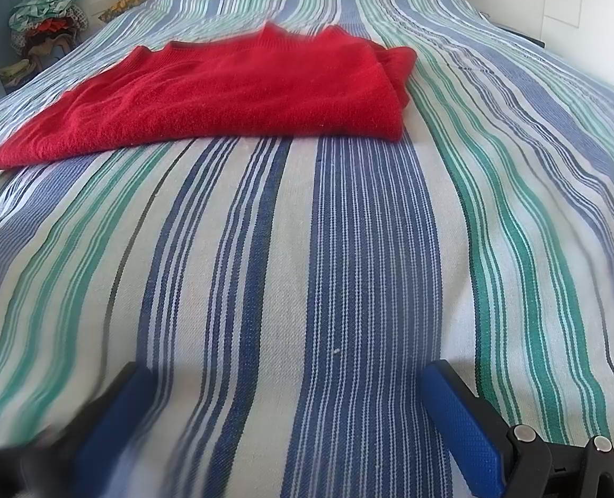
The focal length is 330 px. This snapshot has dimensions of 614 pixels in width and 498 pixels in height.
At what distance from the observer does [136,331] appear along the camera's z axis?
0.096m

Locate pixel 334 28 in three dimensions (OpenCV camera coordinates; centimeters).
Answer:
(3.3, -24.0, 29.7)

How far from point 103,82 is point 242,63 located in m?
0.180

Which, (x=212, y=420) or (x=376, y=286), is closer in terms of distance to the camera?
(x=212, y=420)

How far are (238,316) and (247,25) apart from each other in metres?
0.887

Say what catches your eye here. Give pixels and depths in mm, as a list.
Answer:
- sweater (236, 89): 189 mm

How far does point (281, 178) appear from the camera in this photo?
0.145m

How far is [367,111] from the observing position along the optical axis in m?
0.164

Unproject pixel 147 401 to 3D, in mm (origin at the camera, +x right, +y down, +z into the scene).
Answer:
(-47, 46, 82)

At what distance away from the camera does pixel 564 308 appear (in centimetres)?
9.2

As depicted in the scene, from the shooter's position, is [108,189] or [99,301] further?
[108,189]

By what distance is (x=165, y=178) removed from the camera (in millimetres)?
151

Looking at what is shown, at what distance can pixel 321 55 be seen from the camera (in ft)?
0.822

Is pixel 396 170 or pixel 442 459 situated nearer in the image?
pixel 442 459

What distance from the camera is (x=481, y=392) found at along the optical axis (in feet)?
0.278

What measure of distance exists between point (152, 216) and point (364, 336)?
3.97 inches

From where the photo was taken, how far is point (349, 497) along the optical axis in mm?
67

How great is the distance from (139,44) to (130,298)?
3.560 ft
